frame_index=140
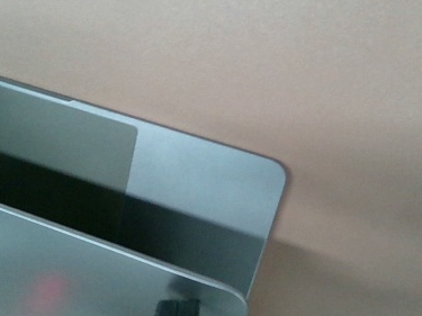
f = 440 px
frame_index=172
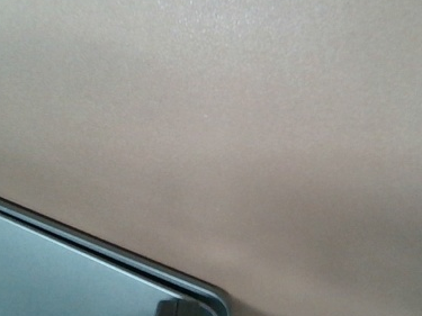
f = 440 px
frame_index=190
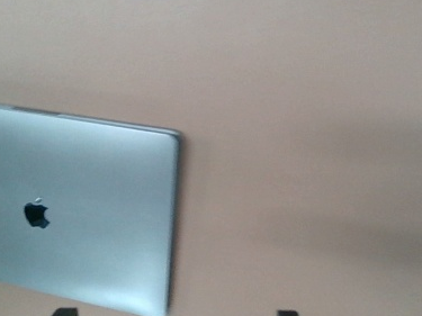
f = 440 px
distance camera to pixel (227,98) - 399mm
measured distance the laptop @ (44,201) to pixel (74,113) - 102mm
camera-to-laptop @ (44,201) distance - 460mm
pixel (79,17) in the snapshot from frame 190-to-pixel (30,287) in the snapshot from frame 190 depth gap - 87mm
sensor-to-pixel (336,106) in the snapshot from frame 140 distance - 221mm
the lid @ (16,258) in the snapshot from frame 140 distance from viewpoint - 180mm
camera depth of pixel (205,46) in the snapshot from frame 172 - 164mm
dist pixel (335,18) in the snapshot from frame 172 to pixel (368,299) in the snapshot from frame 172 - 103mm
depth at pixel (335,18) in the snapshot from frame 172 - 153mm
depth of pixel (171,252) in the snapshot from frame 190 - 449mm
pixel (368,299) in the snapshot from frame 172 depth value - 161mm
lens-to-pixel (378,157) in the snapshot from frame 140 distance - 222mm
